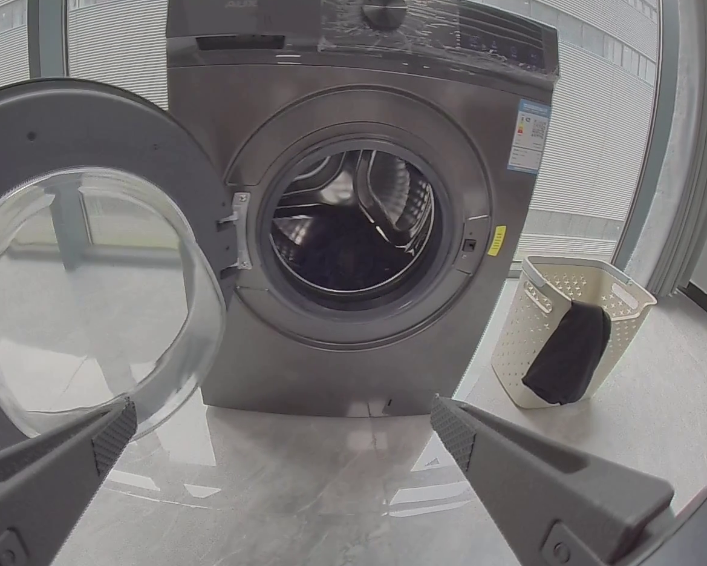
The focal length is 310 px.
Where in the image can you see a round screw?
(7, 556)

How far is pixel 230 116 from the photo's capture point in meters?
0.369

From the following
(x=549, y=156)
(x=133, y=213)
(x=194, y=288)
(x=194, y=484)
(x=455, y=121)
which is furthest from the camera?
(x=549, y=156)

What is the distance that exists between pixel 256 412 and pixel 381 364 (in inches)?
12.69

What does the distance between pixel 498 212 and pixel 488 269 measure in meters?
0.106

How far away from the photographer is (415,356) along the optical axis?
65.4cm

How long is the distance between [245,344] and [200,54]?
1.648ft

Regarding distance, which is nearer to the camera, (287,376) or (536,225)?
(287,376)

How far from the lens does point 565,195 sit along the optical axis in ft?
4.795

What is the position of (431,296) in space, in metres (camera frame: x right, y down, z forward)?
(0.143, 0.025, 0.584)

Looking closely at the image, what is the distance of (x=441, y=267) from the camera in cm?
55.5

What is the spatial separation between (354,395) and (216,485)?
34.7 centimetres

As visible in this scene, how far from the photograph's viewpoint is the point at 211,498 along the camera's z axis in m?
0.513

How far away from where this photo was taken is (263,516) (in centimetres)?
51.3

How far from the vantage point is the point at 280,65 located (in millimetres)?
344

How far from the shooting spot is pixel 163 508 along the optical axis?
0.463 m

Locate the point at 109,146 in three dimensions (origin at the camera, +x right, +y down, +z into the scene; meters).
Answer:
(-0.226, -0.128, 0.220)

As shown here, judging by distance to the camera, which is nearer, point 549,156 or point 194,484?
point 194,484
